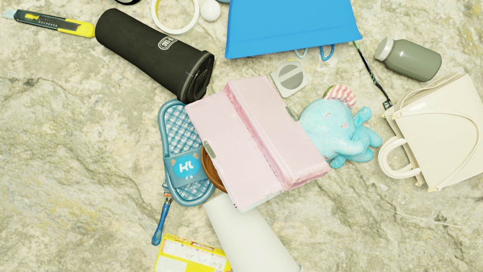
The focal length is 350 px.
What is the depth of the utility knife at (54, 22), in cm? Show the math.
Edge pixels: (4, 12), (95, 31)
True size across the line of sight ≈ 18.3 cm
Size in pixels = √((95 - 4)² + (31 - 12)²) = 93 px
Distance = focal length × true size / size in pixels = 350 × 18.3 / 93 = 68.9 cm
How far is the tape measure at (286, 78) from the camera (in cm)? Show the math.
Edge pixels: (282, 62), (297, 91)
True size across the line of sight ≈ 6.4 cm
Size in pixels = √((297 - 282)² + (91 - 62)²) = 33 px
Distance = focal length × true size / size in pixels = 350 × 6.4 / 33 = 67.9 cm
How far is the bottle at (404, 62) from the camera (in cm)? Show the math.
Edge pixels: (378, 45), (438, 70)
True size across the line of sight ≈ 12.3 cm
Size in pixels = √((438 - 378)² + (70 - 45)²) = 65 px
Distance = focal length × true size / size in pixels = 350 × 12.3 / 65 = 66.2 cm
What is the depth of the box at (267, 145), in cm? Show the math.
Edge pixels: (230, 80), (287, 190)
True size across the line of sight ≈ 21.4 cm
Size in pixels = √((287 - 230)² + (190 - 80)²) = 124 px
Distance = focal length × true size / size in pixels = 350 × 21.4 / 124 = 60.4 cm
